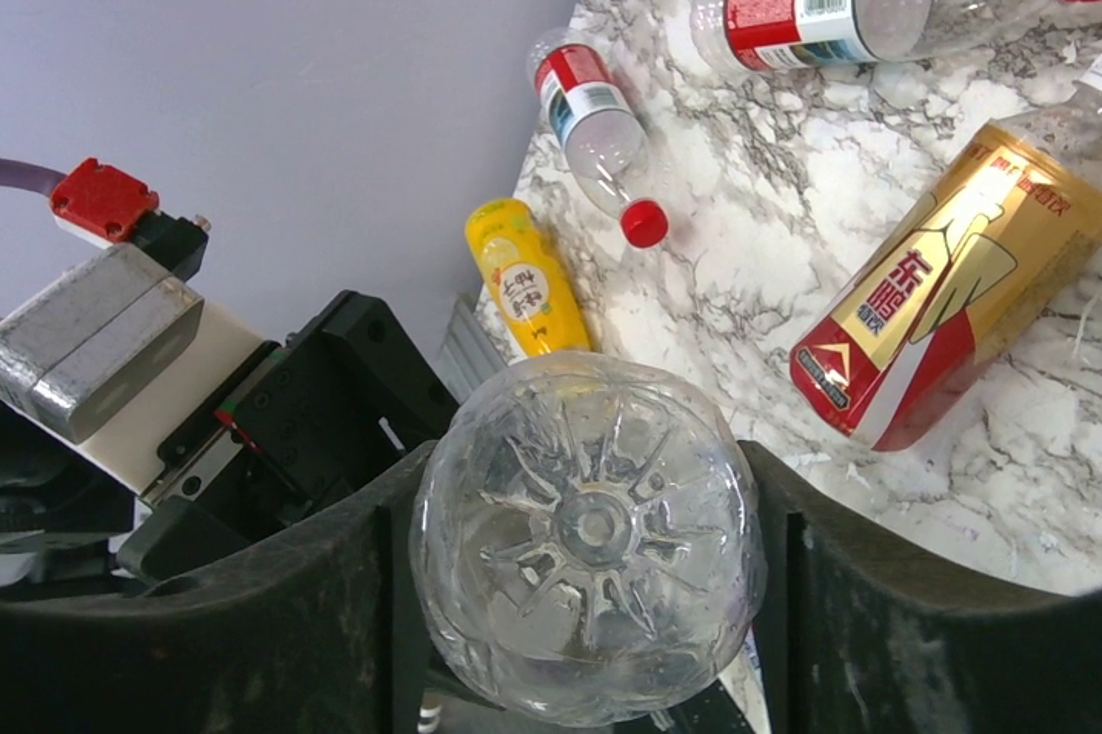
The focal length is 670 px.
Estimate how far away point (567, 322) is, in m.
0.559
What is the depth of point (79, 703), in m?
0.048
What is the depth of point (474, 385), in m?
0.757
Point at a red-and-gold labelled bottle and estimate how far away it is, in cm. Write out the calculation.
Position in the image: (1001, 233)
Edges: (935, 188), (1054, 293)
Apparent size = √((1054 − 935)² + (293 − 188)²) = 159 px
Actual size ≈ 6.3 cm
Distance = focal length × actual size ÷ apparent size = 670 × 6.3 ÷ 159 = 26.5 cm
